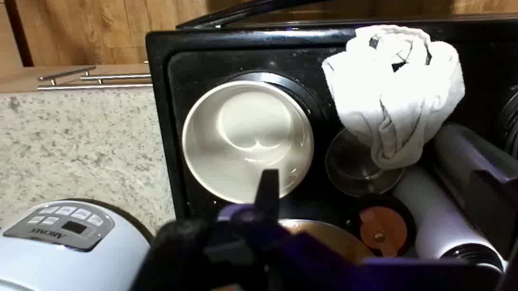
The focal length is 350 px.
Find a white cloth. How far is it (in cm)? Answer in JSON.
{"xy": [399, 90], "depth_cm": 40.3}
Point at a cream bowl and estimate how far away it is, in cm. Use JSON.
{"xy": [247, 137], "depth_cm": 48.5}
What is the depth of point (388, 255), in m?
0.395
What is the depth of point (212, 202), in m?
0.532
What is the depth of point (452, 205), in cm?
40.6
